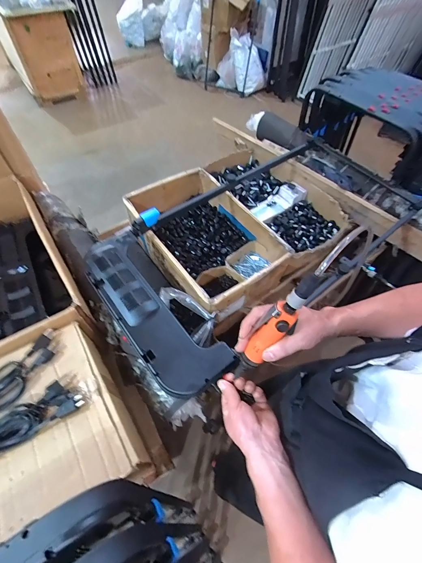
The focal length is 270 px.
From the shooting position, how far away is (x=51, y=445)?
0.506 meters

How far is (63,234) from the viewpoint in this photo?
2.712 feet

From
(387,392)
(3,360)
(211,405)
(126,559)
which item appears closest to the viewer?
(387,392)

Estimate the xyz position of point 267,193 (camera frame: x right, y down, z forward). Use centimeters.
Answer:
(24.0, -37.2, 114.5)

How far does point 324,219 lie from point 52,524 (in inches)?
44.58

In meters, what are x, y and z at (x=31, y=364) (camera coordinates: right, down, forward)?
(-0.372, 0.172, 0.561)

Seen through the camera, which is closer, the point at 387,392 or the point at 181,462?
the point at 387,392

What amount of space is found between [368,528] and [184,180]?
3.374 ft

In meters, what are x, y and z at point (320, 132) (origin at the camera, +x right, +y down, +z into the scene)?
(0.528, -0.720, 1.304)

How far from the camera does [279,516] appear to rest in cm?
38.0

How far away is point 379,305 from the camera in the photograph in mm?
459

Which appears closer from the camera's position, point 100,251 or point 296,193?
point 100,251

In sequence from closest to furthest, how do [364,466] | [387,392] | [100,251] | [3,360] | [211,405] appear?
[364,466], [387,392], [3,360], [100,251], [211,405]

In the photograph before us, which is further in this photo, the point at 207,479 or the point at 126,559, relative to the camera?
the point at 207,479

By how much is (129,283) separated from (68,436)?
0.338 m

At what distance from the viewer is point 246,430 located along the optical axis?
0.450 meters

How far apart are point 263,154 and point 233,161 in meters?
0.142

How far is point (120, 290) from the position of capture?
66.3 cm

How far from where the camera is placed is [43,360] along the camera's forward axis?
56.6 cm

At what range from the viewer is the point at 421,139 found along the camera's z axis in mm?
873

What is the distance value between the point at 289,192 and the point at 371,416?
94.5cm

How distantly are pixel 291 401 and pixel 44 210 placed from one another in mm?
912

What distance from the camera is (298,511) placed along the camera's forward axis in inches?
14.82
